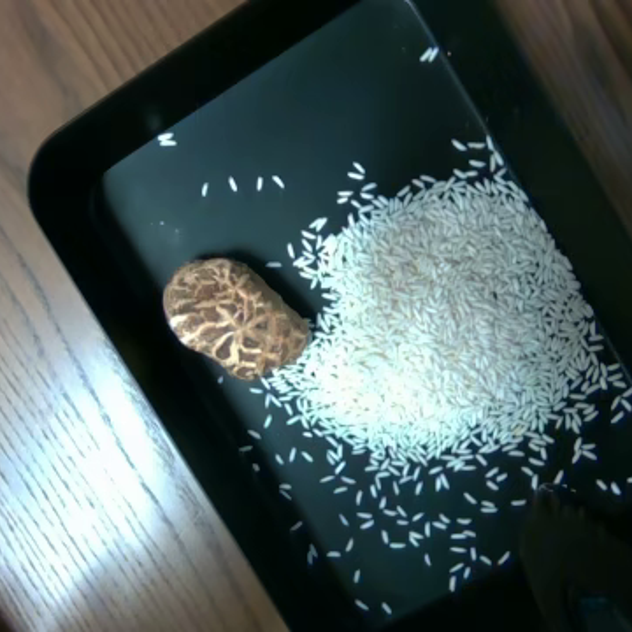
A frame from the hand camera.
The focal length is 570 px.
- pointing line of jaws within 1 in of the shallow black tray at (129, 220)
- No
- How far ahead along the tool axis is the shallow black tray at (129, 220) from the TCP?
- About 0.182 m
